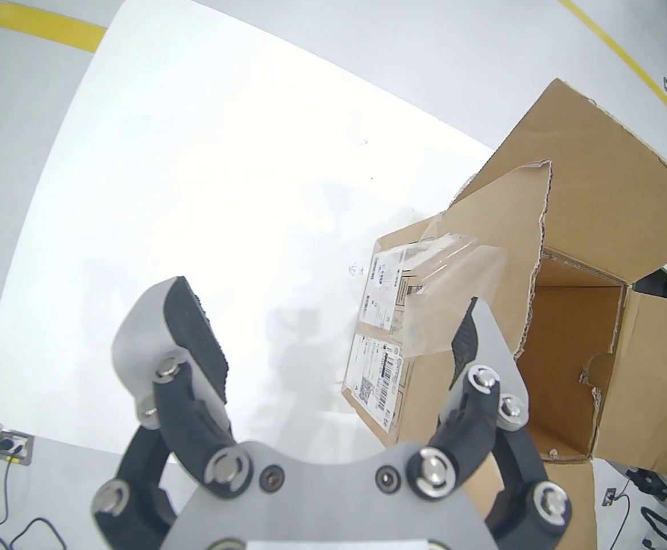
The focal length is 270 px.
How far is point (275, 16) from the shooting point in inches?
18.20

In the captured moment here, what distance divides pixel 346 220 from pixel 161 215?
0.242m

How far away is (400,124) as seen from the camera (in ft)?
1.407

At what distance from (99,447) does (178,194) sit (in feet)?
1.091

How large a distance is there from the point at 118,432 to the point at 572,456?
1.902 feet

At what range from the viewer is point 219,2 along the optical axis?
374mm

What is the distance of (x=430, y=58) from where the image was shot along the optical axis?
1.187 meters

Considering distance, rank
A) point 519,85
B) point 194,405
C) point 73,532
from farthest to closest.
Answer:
point 519,85, point 73,532, point 194,405

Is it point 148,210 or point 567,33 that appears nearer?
point 148,210

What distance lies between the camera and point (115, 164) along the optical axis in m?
0.322

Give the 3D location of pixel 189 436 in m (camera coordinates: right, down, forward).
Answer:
(-0.037, 0.041, 0.065)

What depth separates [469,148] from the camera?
18.23 inches

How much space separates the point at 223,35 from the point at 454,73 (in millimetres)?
1253

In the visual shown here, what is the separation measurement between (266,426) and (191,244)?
264 millimetres

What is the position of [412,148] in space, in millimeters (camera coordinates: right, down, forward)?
(124, -199, 434)

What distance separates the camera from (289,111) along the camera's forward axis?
38.2 cm

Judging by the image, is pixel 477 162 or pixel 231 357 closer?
pixel 231 357

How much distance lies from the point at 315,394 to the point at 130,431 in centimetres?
24.0

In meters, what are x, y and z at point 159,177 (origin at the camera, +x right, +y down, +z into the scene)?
(-0.217, -0.122, 0.335)

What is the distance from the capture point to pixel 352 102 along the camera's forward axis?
1.339ft

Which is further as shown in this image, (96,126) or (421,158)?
(421,158)

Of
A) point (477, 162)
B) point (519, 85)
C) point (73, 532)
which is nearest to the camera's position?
point (73, 532)

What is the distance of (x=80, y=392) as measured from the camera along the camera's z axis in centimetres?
30.5
